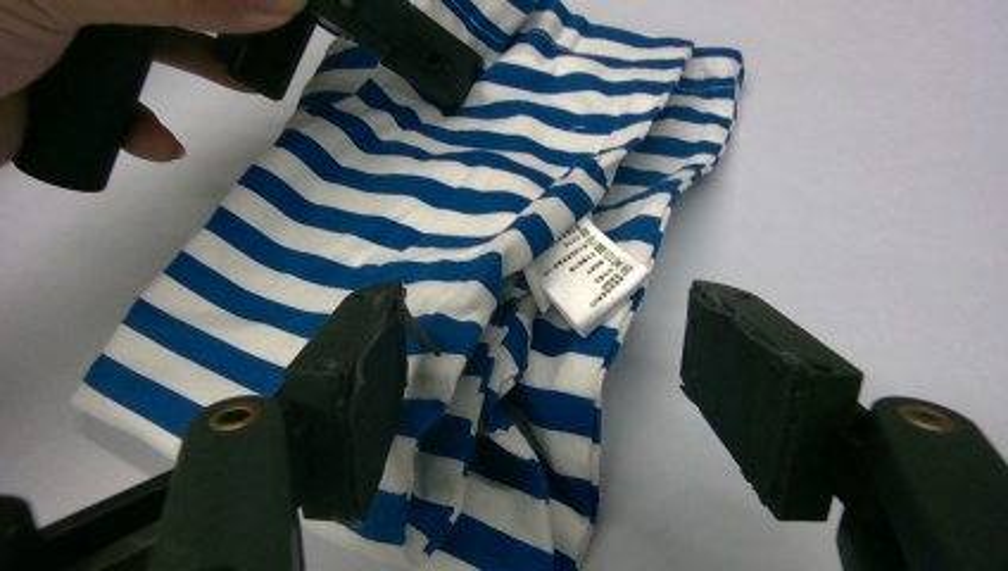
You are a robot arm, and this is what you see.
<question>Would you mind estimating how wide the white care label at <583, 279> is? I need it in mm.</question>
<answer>21 millimetres</answer>
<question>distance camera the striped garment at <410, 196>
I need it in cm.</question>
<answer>16.2 centimetres</answer>
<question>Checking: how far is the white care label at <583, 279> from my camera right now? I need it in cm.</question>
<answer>12.7 centimetres</answer>
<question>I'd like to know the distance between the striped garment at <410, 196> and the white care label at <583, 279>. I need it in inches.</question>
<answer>2.6 inches</answer>
